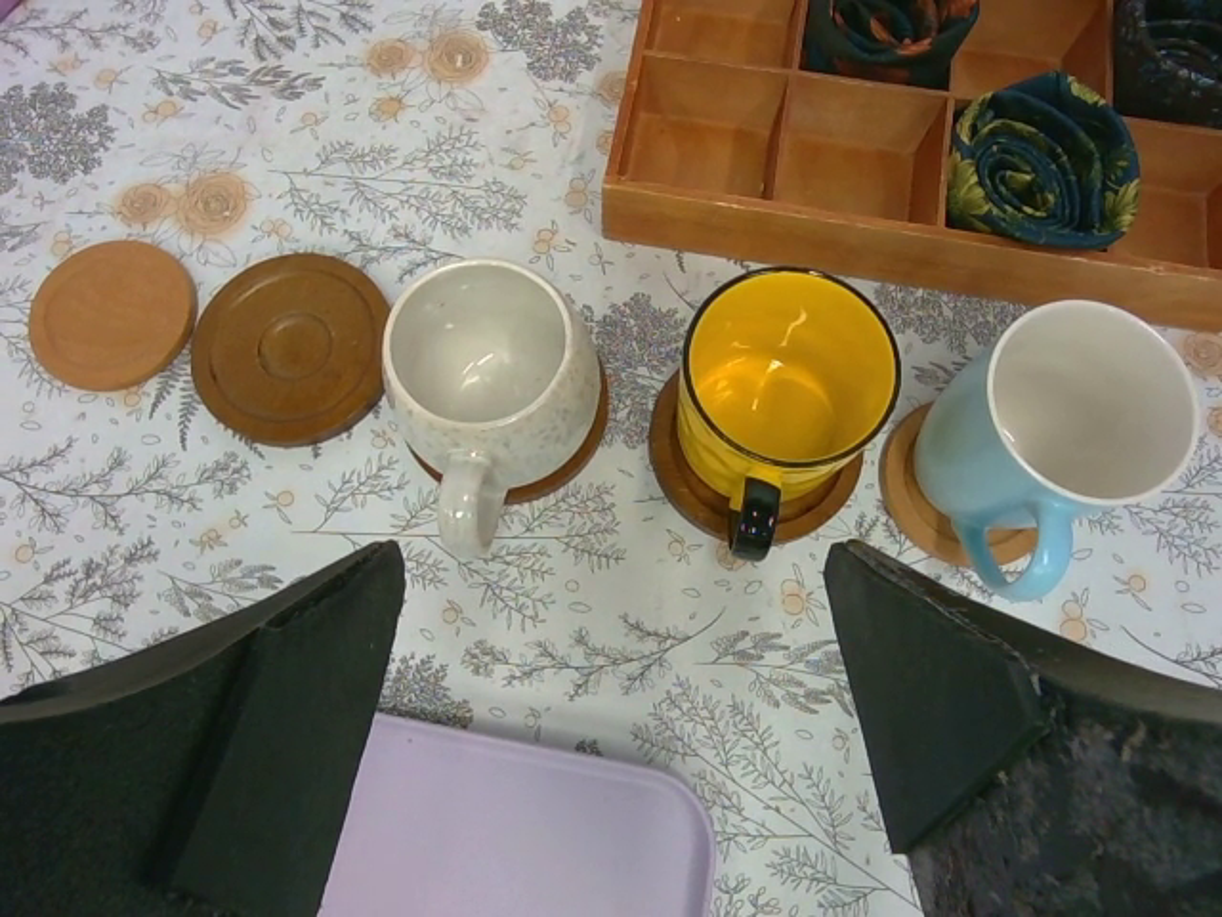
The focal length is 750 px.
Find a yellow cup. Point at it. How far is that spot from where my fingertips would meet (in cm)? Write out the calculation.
Where the fingertips would meet: pixel (614, 560), depth: about 14.9 cm
Yellow cup: pixel (791, 358), depth: about 37.7 cm
Forward = object depth - fingertip depth = 37.7 - 14.9 = 22.8 cm
Right of the fingertips: about 8.8 cm
Down from the fingertips: about -7.4 cm
Straight-line distance = sqrt(forward^2 + right^2 + down^2) = sqrt(22.8^2 + 8.8^2 + (-7.4)^2) = 25.5 cm
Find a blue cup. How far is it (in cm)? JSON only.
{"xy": [1072, 421], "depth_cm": 34.0}
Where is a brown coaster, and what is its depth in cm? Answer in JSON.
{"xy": [913, 514], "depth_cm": 37.4}
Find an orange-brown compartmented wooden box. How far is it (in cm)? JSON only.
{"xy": [753, 157], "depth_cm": 43.5}
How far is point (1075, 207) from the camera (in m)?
0.378
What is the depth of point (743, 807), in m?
0.345
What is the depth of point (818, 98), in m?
0.408
